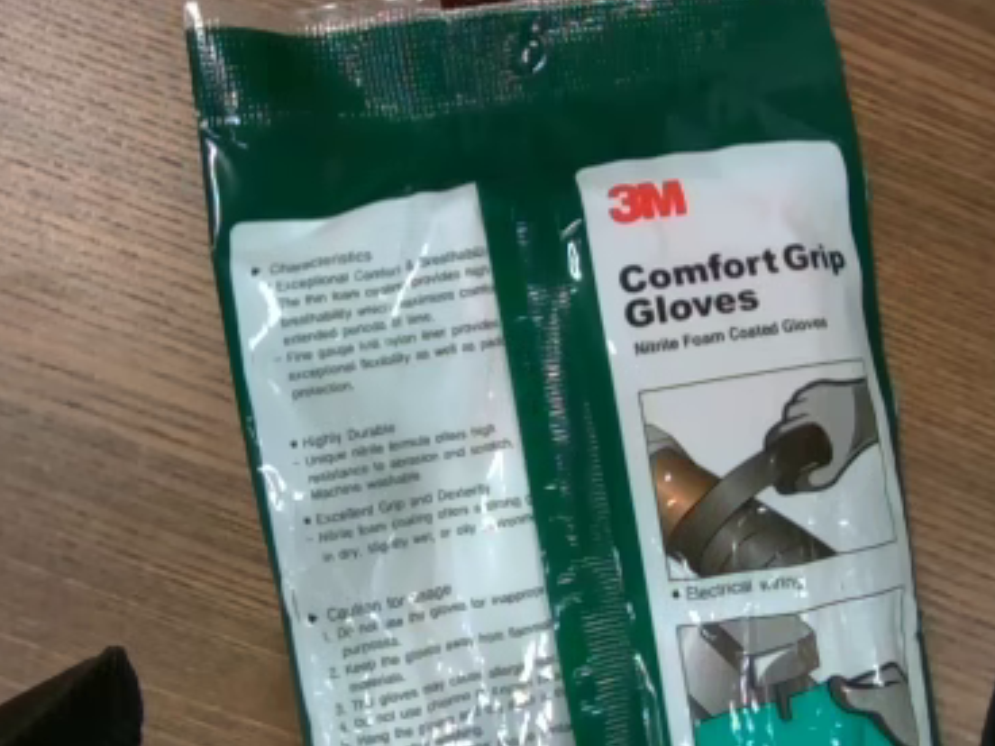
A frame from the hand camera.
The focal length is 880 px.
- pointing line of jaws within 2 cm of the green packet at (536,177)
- no
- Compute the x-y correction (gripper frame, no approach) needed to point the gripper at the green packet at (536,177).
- left 0.6 cm, up 3.5 cm
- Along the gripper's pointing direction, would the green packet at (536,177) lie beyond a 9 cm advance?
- yes
